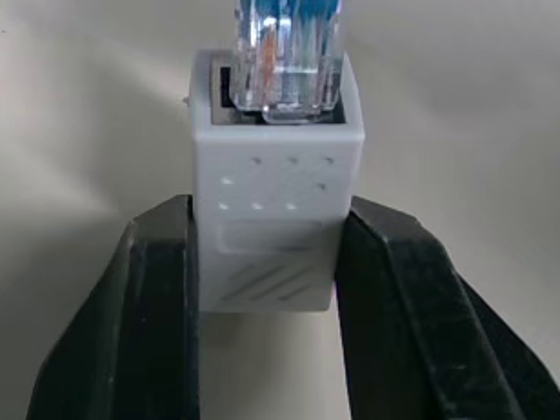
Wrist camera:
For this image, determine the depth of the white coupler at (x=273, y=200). 0.087 m
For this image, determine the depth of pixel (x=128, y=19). 0.122 m
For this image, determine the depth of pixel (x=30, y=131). 0.106 m
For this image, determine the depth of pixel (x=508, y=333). 0.071 m
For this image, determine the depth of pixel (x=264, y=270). 0.095 m
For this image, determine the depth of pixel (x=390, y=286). 0.075 m
